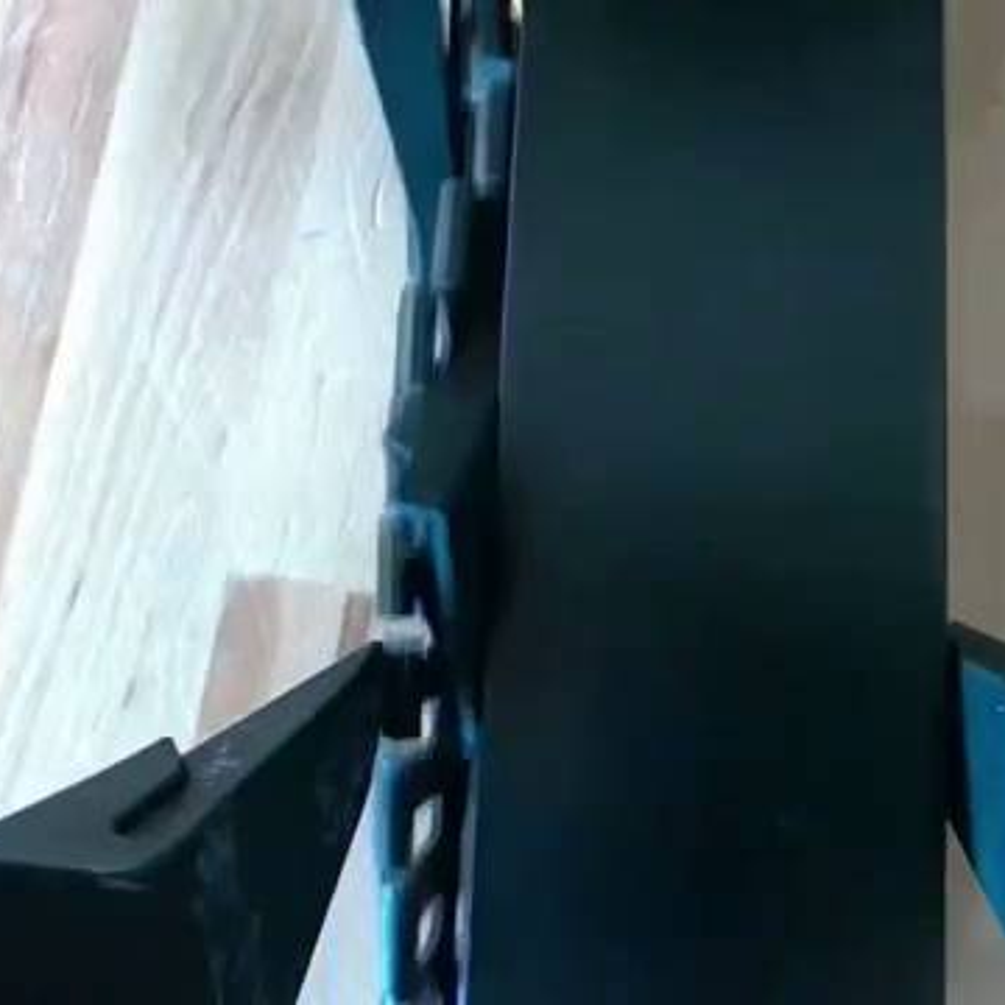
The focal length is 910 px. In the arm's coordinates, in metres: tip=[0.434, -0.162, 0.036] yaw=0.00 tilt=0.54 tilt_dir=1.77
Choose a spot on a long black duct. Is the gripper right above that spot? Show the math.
Long black duct: at (716, 420)
Going straight down, the gripper lands at: (651, 667)
Gap right in the picture ≈ 0.008 m
Gap up in the picture ≈ 0.027 m
Picture right, in the arm's axes = (cos(yaw), sin(yaw)) = (cos(0.00), sin(0.00)) = (1.000, 0.000)
Picture up, in the arm's axes = (-sin(yaw), cos(yaw)) = (0.000, 1.000)
Move = gap right × picture right + gap up × picture up = 0.008 × (1.000, 0.000) + 0.027 × (0.000, 1.000) = (0.008, 0.027) m
New position = tip + move = (0.434, -0.162) + (0.008, 0.027) = (0.442, -0.135) m
Length of the move = √(0.008² + 0.027²) = 0.028 m
Lined up (within 0.02 m)? 0.028 ≥ 0.02, so no
